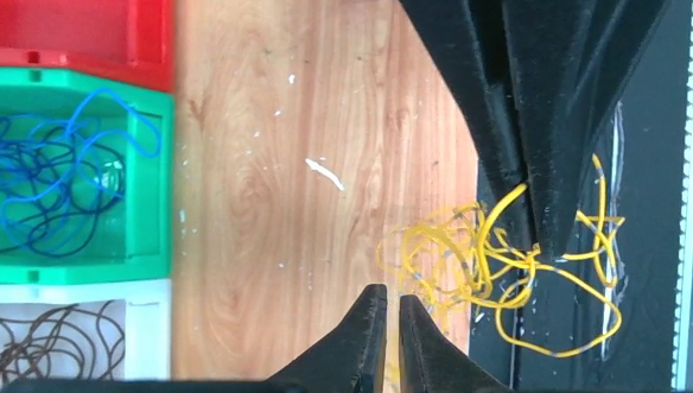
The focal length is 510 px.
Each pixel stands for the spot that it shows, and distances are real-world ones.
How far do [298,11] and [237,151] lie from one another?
0.110m

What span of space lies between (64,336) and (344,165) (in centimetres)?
23.4

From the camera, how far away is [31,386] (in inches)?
1.40

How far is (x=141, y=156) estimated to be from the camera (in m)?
0.340

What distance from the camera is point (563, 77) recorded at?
0.084 meters

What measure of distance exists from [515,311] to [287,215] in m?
0.182

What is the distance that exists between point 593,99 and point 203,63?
0.322 metres

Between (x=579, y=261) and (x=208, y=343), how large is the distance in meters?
0.279

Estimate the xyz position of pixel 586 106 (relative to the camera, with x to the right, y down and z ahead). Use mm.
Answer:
(51, -19, 107)

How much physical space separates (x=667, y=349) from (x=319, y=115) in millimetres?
312

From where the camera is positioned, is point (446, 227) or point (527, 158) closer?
point (527, 158)

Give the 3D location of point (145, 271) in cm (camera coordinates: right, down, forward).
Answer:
(-12.7, 4.8, 33.5)

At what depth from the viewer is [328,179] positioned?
0.376m

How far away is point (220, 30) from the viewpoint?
15.15 inches

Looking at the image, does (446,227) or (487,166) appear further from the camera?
(446,227)

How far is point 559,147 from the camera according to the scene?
0.309 ft

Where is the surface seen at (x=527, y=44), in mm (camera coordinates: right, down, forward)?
(30, -25, 83)

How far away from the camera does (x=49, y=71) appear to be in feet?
1.007

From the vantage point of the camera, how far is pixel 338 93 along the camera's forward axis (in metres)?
0.379

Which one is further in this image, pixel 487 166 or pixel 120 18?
pixel 120 18

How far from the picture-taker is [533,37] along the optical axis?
82 millimetres
